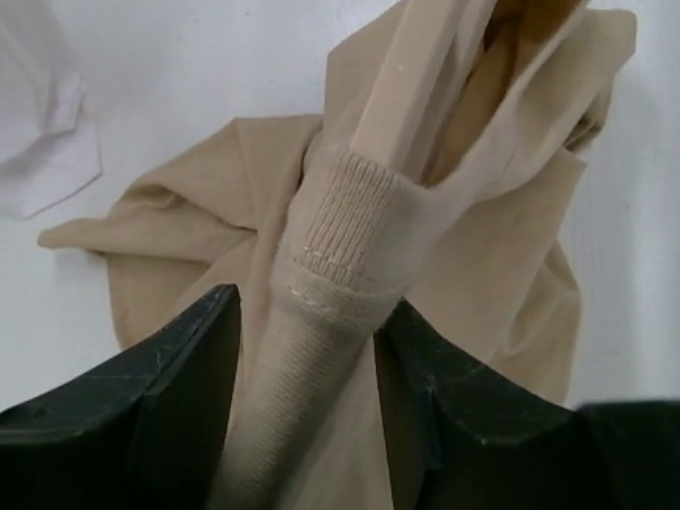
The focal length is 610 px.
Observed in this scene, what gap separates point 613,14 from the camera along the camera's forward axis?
0.991 feet

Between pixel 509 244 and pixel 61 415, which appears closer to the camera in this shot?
pixel 61 415

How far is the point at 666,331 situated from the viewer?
359 mm

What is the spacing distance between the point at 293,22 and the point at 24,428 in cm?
42.5

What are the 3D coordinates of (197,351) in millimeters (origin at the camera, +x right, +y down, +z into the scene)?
(-24, 16, 102)

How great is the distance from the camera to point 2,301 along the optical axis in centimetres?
50.5

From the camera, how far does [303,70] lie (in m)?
0.441

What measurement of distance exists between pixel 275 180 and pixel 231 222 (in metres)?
0.042

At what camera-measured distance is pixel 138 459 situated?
7.1 centimetres

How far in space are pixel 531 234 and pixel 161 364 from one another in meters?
0.243

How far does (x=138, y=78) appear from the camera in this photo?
18.97 inches

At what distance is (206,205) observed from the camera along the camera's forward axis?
429 mm

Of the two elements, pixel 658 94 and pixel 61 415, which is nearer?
pixel 61 415

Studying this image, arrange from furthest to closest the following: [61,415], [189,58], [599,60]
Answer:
[189,58]
[599,60]
[61,415]

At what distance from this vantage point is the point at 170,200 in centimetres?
45.3

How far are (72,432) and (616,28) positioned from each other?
0.319 m

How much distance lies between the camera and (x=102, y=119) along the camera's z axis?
489 mm

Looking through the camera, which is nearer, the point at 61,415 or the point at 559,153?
the point at 61,415

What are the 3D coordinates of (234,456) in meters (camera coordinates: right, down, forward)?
(-0.019, 0.037, 0.112)

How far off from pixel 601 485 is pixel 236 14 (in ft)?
1.575

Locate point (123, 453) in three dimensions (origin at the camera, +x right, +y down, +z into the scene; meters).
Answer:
(-0.023, 0.021, 0.066)

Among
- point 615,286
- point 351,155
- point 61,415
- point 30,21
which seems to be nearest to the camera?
point 61,415

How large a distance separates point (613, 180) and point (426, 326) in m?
0.306
